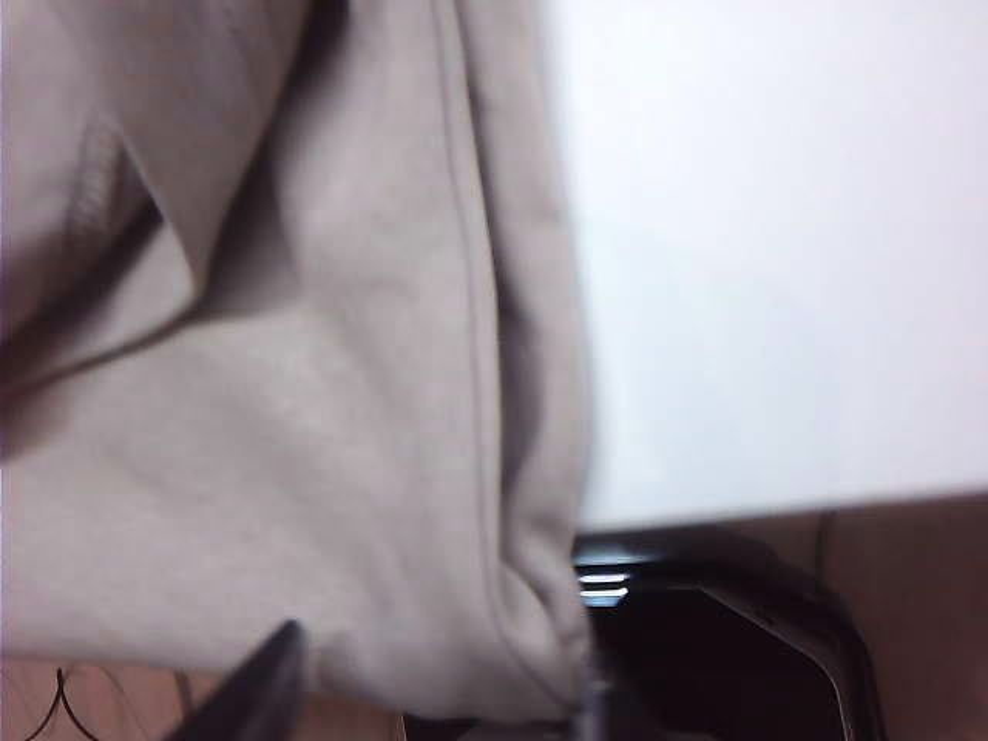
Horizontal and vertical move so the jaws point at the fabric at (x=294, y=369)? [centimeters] left by 2.4 cm, up by 2.4 cm
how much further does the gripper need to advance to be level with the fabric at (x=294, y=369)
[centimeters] 3.1 cm
